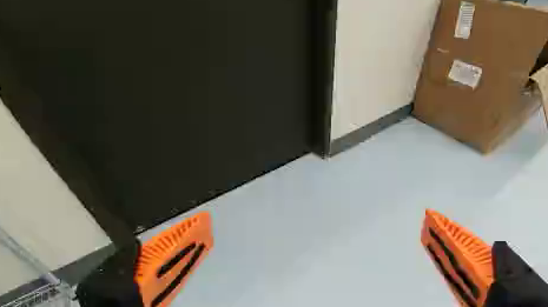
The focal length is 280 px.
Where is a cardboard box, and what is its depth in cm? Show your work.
Pixel: (497, 62)
Edges: (462, 142), (533, 7)
Span in the image = √((533 - 462)² + (142 - 7)²) = 153 px
True span ≈ 64.3 cm
Depth = focal length · true span / span in the image = 280 · 64.3 / 153 = 117.7 cm
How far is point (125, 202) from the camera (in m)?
0.95
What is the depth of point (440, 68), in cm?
142.7
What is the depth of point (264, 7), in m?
0.91
